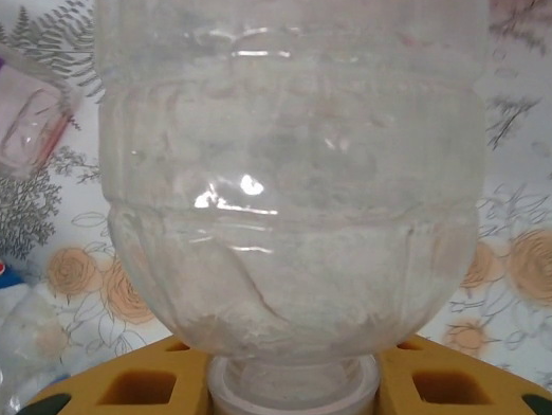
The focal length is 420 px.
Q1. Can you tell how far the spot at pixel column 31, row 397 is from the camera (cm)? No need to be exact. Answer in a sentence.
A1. Relative to the camera, the spot at pixel column 31, row 397 sits at a depth of 22 cm.

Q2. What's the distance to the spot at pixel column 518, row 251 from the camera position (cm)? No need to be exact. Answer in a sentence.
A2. The spot at pixel column 518, row 251 sits 21 cm from the camera.

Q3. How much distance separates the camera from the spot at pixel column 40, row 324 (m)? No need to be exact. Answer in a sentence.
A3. From the viewpoint of this photo, the spot at pixel column 40, row 324 is 0.24 m away.

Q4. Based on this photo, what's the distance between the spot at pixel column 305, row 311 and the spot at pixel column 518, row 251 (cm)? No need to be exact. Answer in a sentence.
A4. Between the spot at pixel column 305, row 311 and the spot at pixel column 518, row 251, the distance is 18 cm.

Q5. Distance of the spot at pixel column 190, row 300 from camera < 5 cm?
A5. No.

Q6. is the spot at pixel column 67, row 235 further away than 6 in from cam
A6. Yes.

